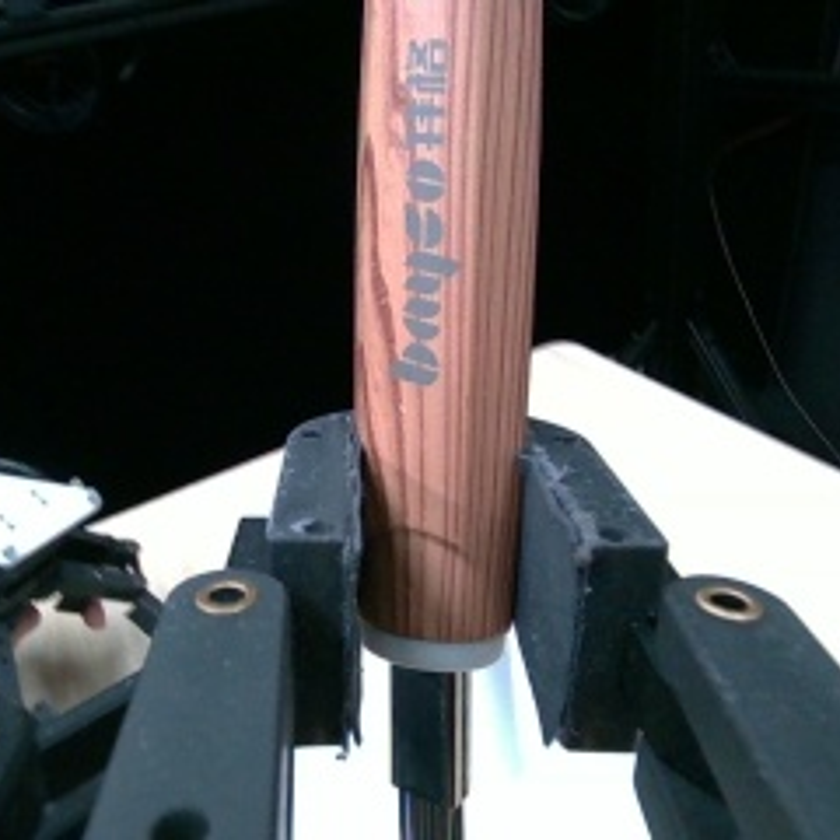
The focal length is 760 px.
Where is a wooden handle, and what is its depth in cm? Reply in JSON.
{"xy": [453, 50], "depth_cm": 8.5}
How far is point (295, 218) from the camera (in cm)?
123.1
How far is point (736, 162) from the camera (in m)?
1.360
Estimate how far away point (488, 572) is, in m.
0.092
